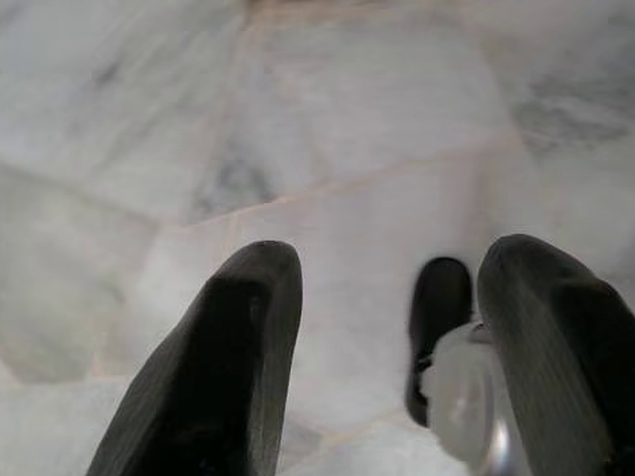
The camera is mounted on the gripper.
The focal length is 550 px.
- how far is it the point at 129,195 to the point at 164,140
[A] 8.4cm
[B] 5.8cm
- [A] 8.4cm
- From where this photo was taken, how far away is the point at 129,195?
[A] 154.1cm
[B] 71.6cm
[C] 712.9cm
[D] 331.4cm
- [B] 71.6cm
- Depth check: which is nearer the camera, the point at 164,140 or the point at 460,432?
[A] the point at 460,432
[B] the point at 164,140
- [A] the point at 460,432
